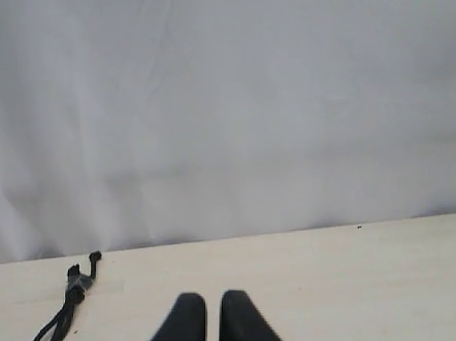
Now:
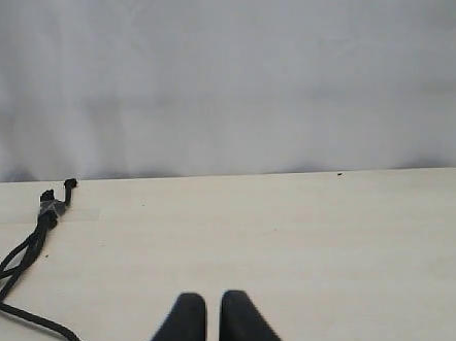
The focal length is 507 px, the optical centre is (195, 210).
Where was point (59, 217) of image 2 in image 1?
[86, 292]
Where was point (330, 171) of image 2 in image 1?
[349, 225]
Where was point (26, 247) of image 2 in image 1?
[55, 325]
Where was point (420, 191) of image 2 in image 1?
[442, 238]
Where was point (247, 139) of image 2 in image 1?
[263, 200]
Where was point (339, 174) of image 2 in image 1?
[359, 227]
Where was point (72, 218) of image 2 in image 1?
[99, 292]
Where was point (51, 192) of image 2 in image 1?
[76, 267]
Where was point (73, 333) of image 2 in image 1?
out of view
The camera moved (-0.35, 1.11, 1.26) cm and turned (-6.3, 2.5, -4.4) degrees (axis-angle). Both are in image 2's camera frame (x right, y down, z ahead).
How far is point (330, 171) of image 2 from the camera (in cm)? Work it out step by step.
Same point in image 1: (349, 225)
Lens distortion: small
With the camera's turn undone = (349, 225) rotated by (6.3, -2.5, 4.4) degrees = (326, 180)
Shift in y = 180 - 171 = 9 px, too small to triangulate
Depth by eye ≈ 73.5 cm
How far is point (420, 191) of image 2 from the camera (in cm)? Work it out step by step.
Same point in image 1: (442, 238)
Lens distortion: small
With the camera's turn undone = (442, 238) rotated by (6.3, -2.5, 4.4) degrees = (414, 200)
Shift in y = 200 - 191 = 9 px, too small to triangulate
Depth by eye ≈ 66.0 cm
